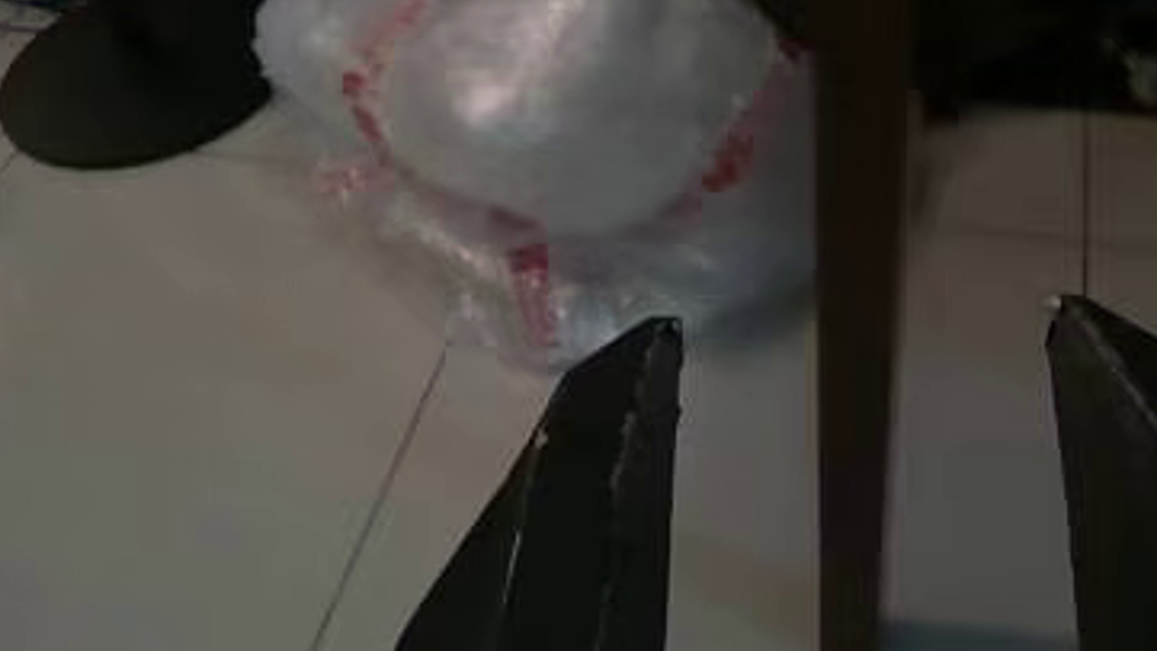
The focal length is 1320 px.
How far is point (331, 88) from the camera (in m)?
1.106
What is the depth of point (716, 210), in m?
1.030
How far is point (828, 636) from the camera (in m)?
0.862
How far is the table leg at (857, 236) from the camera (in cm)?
65.2
